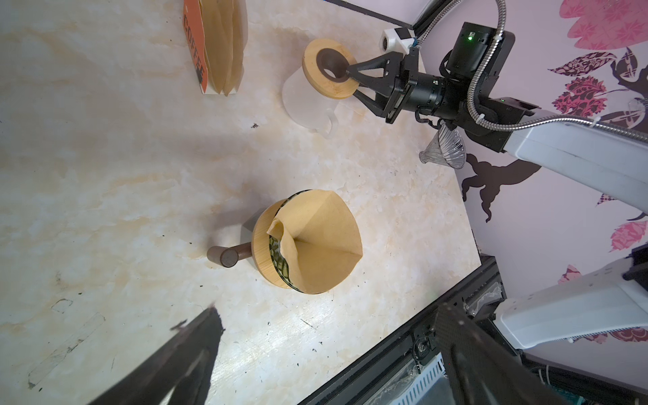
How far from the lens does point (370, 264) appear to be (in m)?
0.454

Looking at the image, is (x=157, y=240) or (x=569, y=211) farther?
(x=569, y=211)

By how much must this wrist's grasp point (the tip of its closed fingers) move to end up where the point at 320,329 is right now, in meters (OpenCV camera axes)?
(-0.012, 0.161, 0.282)

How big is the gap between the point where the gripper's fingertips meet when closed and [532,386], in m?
0.064

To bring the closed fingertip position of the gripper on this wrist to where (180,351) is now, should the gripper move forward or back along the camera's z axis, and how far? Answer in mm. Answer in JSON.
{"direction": "back", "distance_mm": 24}

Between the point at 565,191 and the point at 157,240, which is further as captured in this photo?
the point at 565,191

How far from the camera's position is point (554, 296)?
1.064 ft

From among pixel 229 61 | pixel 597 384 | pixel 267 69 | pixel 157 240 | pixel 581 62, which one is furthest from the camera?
pixel 597 384

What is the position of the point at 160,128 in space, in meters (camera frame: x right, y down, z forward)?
(-0.234, -0.084, 0.314)

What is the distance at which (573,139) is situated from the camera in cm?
26.2

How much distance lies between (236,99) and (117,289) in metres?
0.291

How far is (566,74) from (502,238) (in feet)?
1.359

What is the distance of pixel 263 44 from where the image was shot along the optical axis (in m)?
0.426

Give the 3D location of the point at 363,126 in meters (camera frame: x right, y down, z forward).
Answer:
(0.081, -0.143, 0.520)

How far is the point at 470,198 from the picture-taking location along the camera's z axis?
28.68 inches

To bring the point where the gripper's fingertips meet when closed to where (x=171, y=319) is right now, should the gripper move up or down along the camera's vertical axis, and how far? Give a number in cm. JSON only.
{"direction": "down", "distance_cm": 9.6}

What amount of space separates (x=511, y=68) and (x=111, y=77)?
835 millimetres

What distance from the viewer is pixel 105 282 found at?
10.13 inches

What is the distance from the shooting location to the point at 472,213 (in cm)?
73.1

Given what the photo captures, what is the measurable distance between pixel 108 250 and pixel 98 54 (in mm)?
238

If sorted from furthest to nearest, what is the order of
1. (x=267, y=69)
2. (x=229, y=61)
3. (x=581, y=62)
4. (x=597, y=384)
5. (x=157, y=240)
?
(x=597, y=384) > (x=581, y=62) > (x=267, y=69) > (x=229, y=61) > (x=157, y=240)

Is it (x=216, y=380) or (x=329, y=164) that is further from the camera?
(x=329, y=164)

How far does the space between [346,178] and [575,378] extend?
2.500 feet

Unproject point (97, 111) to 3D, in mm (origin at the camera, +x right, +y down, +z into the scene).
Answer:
(-290, -95, 283)

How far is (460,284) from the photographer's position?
590 millimetres

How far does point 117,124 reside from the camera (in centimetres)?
29.1

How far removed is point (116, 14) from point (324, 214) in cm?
39.0
